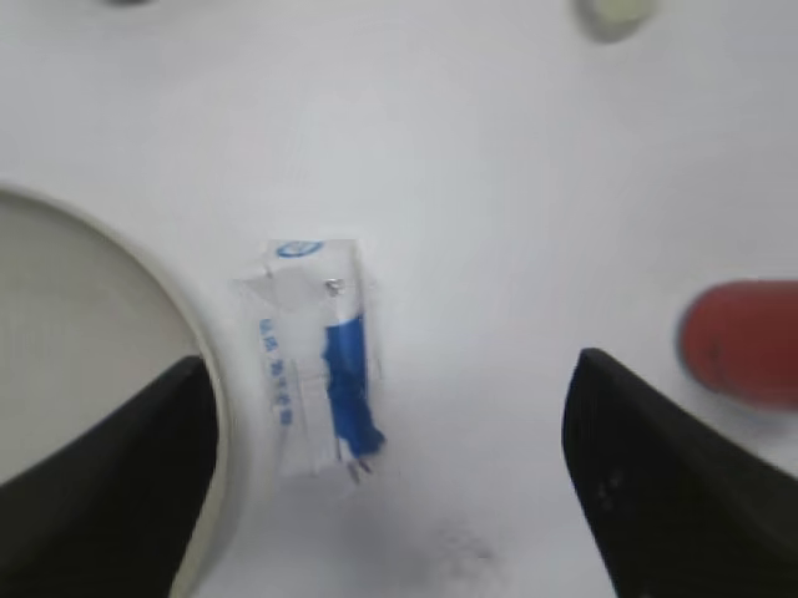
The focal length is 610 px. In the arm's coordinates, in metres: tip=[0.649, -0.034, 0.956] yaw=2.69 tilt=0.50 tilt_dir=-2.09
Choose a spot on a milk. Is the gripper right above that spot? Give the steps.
Milk: at (316, 360)
Where the gripper would land: (375, 354)
Error right in the picture ≈ -0.028 m
Error up in the picture ≈ -0.002 m
Picture right, in the arm's axes = (cos(yaw), sin(yaw)) = (cos(2.69), sin(2.69)) = (-0.900, 0.436)
Picture up, in the arm's axes = (-sin(yaw), cos(yaw)) = (-0.436, -0.900)
Move = error right × picture right + error up × picture up = -0.028 × (-0.900, 0.436) + (-0.002) × (-0.436, -0.900) = (0.026, -0.010) m
Goal = tip + move = (0.649, -0.034) + (0.026, -0.010) = (0.675, -0.044) m
Length of the move = √(0.026² + (-0.010)²) = 0.028 m
Lined up (within 0.02 m)? 0.028 ≥ 0.02, so no
